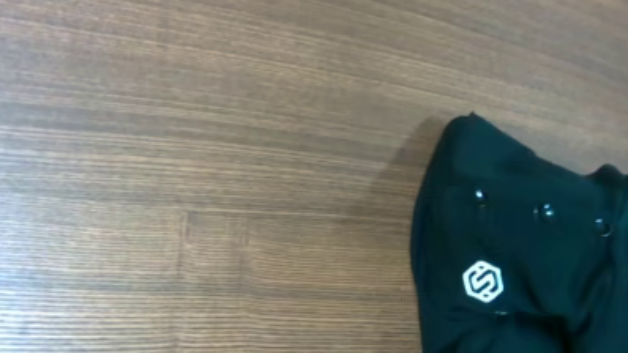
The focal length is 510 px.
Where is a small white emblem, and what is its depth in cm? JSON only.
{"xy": [482, 276], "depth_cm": 31.4}
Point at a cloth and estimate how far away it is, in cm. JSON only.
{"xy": [568, 265], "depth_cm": 30.9}
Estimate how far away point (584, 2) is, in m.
0.500
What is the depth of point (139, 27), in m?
0.324
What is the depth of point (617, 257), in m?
0.305
